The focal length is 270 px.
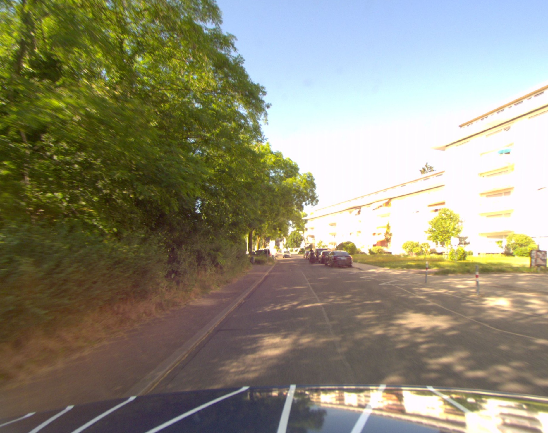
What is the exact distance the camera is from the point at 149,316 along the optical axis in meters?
6.05

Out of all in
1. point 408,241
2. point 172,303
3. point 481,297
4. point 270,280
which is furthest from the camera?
point 408,241

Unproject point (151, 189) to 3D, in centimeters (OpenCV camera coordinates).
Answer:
(-206, -43, 482)

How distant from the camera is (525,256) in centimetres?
2769

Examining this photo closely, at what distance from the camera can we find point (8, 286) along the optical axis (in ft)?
11.5

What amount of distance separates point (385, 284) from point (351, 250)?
33.3 metres

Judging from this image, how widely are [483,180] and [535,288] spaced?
107 ft

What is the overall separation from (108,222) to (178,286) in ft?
10.4

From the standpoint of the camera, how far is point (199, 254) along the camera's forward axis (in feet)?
36.6

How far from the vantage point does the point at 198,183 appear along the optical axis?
17.5ft

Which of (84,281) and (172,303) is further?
(172,303)

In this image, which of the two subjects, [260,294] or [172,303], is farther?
[260,294]

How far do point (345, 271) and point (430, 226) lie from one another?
25.0m

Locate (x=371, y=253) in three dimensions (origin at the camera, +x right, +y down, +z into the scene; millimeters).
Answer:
(19716, 7412, 51351)

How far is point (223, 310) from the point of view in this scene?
24.1ft

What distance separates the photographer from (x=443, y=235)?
1107 inches

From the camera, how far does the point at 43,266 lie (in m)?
4.11

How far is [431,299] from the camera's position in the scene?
343 inches

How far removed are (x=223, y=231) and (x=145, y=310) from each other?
790cm

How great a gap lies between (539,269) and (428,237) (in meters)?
26.9

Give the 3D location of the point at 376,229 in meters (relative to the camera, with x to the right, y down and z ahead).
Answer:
(22.48, 2.81, 56.66)

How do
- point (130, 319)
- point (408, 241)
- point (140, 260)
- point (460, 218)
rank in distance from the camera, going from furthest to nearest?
point (408, 241) → point (460, 218) → point (140, 260) → point (130, 319)

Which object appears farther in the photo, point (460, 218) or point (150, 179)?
point (460, 218)
